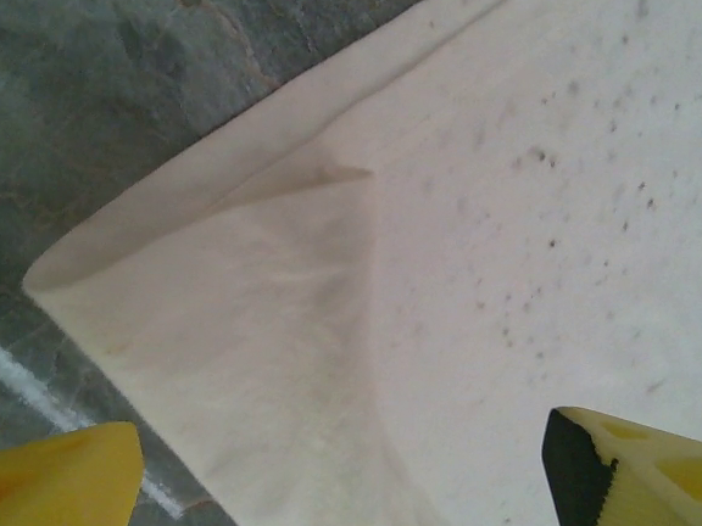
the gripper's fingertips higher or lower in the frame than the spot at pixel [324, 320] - lower
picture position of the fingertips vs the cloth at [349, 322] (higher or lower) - lower
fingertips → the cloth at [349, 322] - 6.0 centimetres
